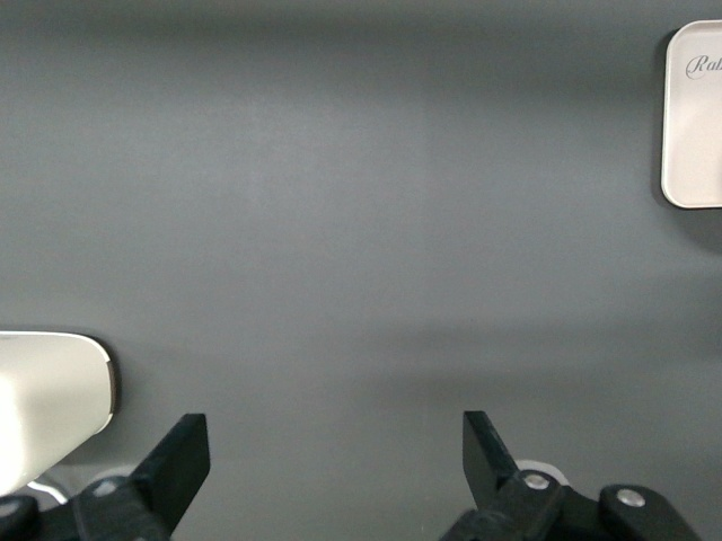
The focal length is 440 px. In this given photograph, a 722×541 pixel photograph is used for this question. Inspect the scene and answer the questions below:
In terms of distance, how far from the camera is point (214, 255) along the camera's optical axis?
550 millimetres

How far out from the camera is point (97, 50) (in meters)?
0.520

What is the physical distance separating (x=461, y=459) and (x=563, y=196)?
0.368 meters

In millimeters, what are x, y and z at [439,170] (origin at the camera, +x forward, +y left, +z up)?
(541, -93, 130)

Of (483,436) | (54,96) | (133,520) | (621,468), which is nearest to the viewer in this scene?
(133,520)

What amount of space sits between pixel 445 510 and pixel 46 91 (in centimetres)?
73.7

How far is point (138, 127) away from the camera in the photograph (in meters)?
0.531

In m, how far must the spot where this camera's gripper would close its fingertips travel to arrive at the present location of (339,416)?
0.430

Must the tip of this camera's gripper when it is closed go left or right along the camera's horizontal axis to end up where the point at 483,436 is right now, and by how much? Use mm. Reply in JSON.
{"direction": "right", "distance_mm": 45}

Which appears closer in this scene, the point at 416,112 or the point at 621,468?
the point at 416,112

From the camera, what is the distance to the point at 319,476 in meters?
0.585

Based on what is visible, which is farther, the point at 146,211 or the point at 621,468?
the point at 621,468

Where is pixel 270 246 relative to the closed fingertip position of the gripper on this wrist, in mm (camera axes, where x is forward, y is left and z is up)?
(385, 108, 99)

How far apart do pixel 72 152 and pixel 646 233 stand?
72.6 centimetres

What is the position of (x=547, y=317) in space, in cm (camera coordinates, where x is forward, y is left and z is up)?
(56.4, -23.7, -5.4)

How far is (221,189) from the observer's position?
0.541 m

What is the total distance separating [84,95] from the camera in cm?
52.5

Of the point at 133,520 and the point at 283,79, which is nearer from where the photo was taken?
the point at 133,520

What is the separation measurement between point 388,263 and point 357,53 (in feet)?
0.843

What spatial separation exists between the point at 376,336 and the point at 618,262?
12.80 inches

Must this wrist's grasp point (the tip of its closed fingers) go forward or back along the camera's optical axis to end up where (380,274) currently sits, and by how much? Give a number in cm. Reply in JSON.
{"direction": "forward", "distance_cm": 39.1}

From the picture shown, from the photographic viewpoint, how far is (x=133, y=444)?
577 mm

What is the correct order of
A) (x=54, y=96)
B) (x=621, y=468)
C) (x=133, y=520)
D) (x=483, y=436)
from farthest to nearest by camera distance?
(x=621, y=468), (x=54, y=96), (x=483, y=436), (x=133, y=520)

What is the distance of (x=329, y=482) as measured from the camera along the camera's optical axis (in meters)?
0.586

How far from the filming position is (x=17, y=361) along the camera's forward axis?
1.471 ft

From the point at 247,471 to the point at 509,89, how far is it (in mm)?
596

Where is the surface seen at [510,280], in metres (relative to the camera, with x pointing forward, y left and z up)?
(0.557, -0.186, -0.006)
